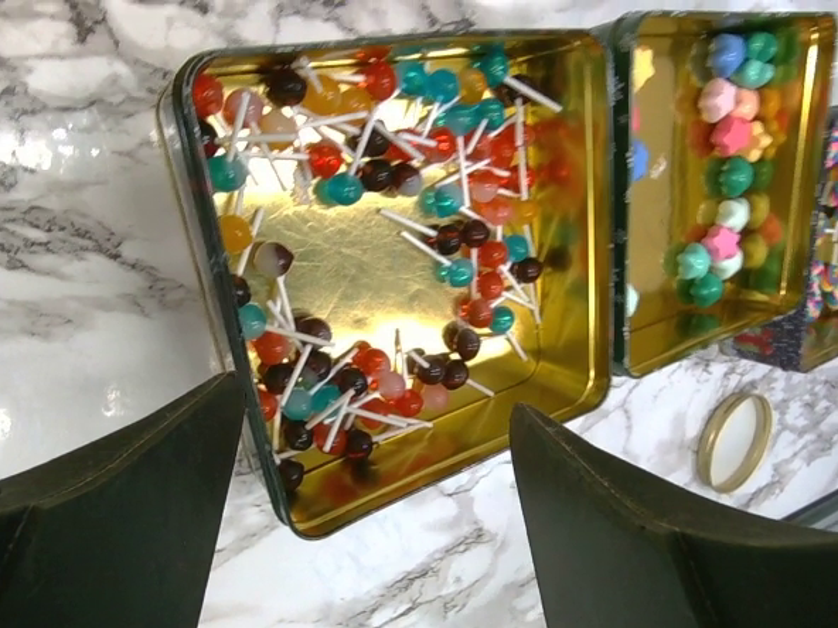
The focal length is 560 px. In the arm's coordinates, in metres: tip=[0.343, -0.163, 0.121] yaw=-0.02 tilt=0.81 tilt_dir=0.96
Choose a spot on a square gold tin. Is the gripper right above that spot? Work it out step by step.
Square gold tin: pixel (357, 272)
Going straight down, the gripper lands at: (268, 351)
Error right in the picture ≈ 0.044 m
Error up in the picture ≈ 0.029 m
Picture right, in the arm's axes = (cos(yaw), sin(yaw)) = (cos(-0.02), sin(-0.02)) = (1.000, -0.020)
Picture up, in the arm's axes = (-sin(yaw), cos(yaw)) = (0.020, 1.000)
Move = error right × picture right + error up × picture up = 0.044 × (1.000, -0.020) + 0.029 × (0.020, 1.000) = (0.045, 0.028) m
Goal = tip + move = (0.343, -0.163) + (0.045, 0.028) = (0.388, -0.135) m
Distance to move = √(0.045² + 0.028²) = 0.053 m
Lined up (within 0.02 m)? 0.053 ≥ 0.02, so no
